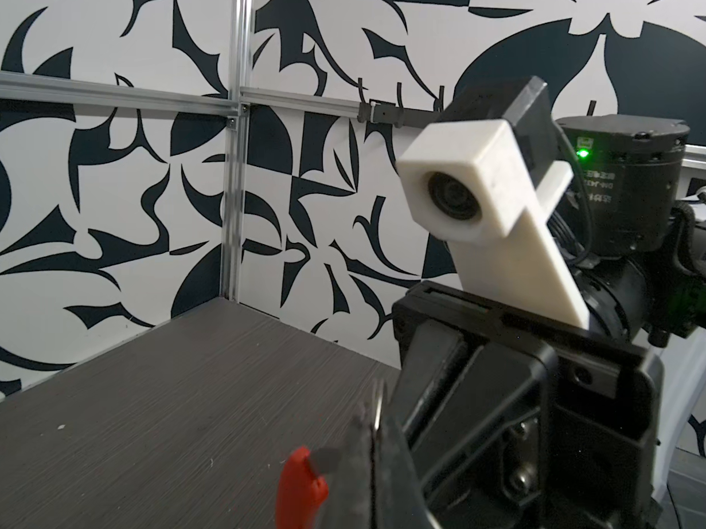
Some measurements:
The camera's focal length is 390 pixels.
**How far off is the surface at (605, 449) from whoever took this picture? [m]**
about 0.127 m

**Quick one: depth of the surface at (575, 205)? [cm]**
about 17.6 cm

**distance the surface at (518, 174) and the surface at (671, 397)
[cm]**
about 39.5 cm

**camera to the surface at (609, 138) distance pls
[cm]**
about 15.9 cm

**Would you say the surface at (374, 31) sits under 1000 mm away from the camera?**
yes

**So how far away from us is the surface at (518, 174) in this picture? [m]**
about 0.107 m

